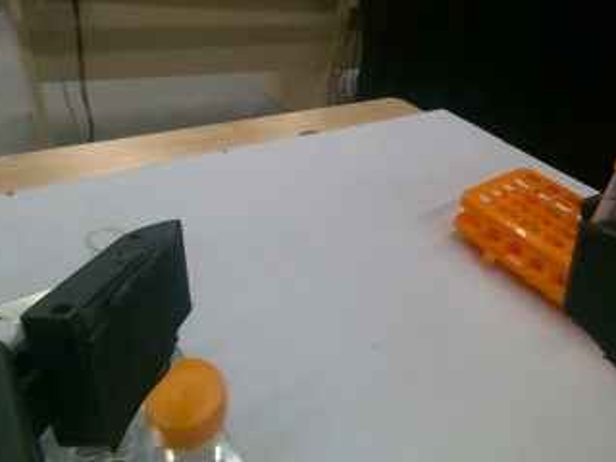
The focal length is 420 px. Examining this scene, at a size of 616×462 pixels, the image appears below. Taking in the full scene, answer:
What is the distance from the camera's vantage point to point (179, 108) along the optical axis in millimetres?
2034

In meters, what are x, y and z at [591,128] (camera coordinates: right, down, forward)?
(0.722, -0.262, 1.014)

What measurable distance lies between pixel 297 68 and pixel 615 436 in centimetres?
181.1

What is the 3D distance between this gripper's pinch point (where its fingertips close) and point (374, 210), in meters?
0.314

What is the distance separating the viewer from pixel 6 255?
1.021ft

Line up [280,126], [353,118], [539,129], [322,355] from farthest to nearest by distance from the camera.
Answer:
[539,129]
[353,118]
[280,126]
[322,355]

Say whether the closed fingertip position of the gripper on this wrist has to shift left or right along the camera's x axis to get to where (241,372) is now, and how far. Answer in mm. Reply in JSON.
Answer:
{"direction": "left", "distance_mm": 57}

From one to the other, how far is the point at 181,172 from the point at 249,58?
141.3 cm

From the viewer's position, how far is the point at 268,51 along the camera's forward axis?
5.627 feet

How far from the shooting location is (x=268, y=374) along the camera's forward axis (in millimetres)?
262

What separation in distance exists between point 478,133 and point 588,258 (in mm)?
589

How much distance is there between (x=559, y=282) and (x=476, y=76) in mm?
1149

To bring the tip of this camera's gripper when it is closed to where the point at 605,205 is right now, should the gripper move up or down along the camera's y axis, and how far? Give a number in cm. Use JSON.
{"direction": "up", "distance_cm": 2.2}

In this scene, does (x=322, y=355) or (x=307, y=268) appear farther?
(x=307, y=268)

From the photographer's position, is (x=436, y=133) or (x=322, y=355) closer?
(x=322, y=355)

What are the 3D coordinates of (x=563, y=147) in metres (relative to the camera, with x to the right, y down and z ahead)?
(0.691, -0.227, 1.086)

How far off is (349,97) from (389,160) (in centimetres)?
150.8

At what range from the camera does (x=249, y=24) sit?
5.246 ft

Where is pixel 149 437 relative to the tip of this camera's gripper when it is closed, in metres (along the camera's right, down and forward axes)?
(-0.076, 0.075, 0.048)

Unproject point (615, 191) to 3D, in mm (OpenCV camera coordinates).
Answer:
(231, -30, 298)

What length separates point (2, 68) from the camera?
2.212 m

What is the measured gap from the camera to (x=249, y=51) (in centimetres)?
166.8

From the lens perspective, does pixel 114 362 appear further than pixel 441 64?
No

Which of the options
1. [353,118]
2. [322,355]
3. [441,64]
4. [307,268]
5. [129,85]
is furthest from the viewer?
[129,85]

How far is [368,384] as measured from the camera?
26.5cm

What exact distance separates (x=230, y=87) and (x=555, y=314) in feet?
7.483

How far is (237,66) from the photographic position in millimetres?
1684
